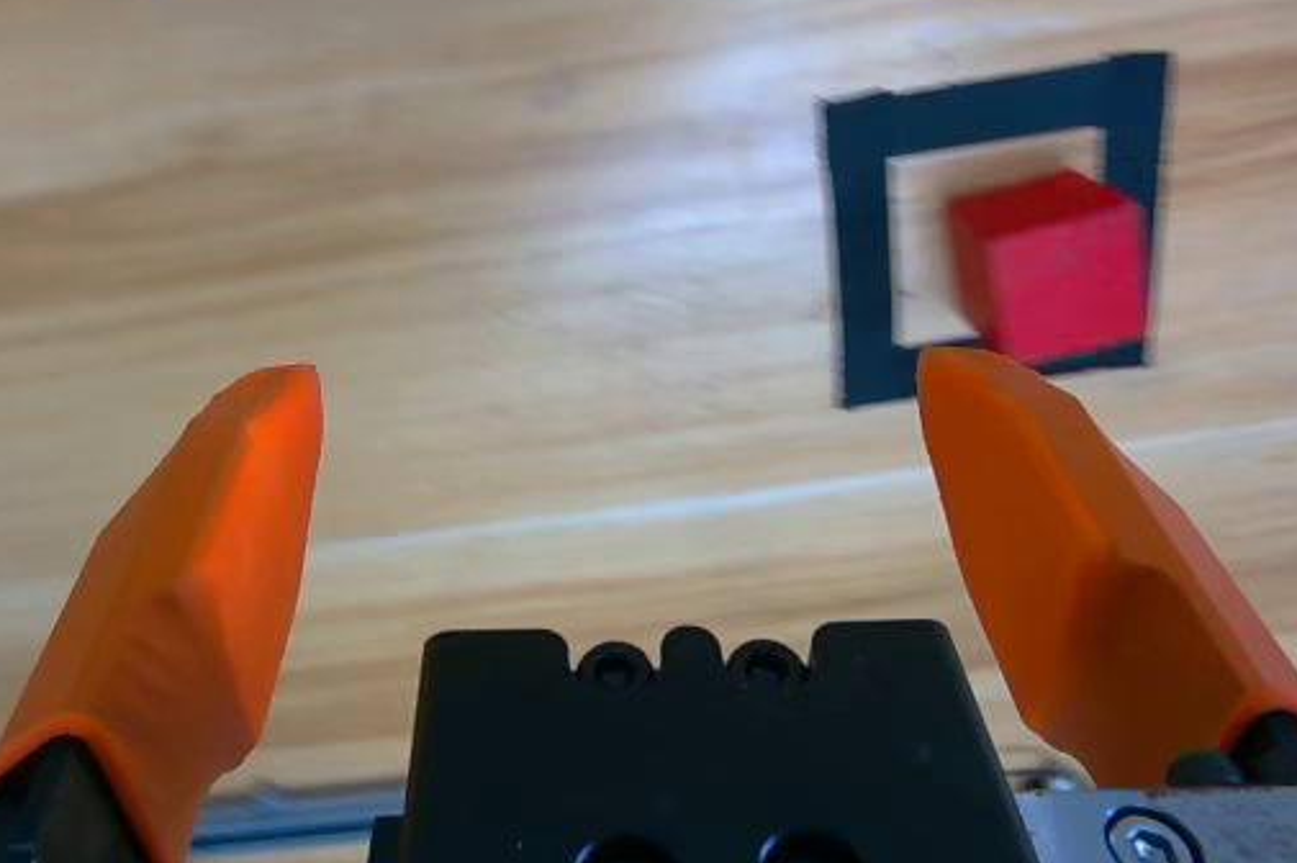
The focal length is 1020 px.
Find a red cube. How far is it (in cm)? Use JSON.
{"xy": [1051, 247], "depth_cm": 27.4}
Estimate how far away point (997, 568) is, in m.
0.113
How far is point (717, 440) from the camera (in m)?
0.344
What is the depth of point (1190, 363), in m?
0.329
